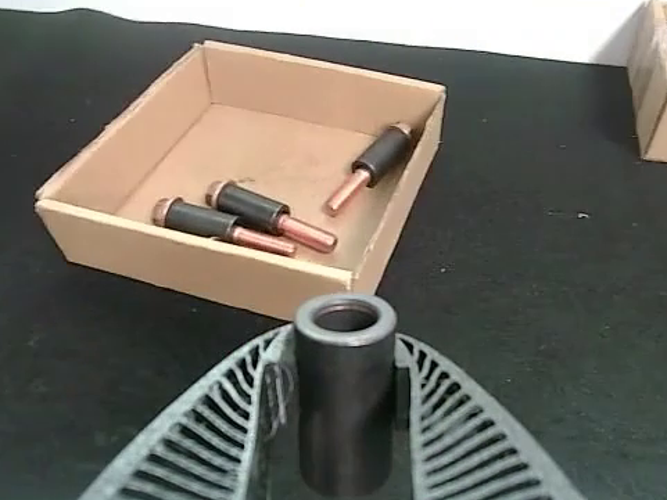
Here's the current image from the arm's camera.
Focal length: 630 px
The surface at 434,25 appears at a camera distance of forty-five centimetres.
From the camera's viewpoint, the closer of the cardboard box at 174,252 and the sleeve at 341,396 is the sleeve.
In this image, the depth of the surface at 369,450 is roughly twelve centimetres.
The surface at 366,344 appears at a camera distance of eleven centimetres.
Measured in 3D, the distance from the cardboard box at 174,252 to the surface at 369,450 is nineteen centimetres.
